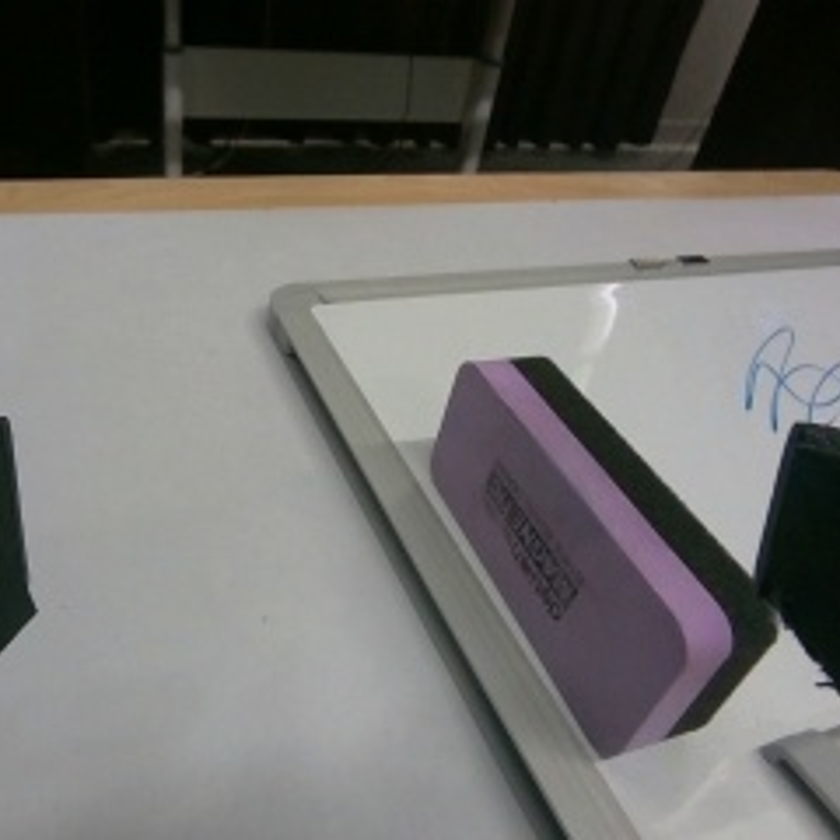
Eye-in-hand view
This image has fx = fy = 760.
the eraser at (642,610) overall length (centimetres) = 11.1
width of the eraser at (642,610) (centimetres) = 5.5
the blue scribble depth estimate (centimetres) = 33.8
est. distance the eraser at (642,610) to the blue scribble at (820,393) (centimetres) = 23.3
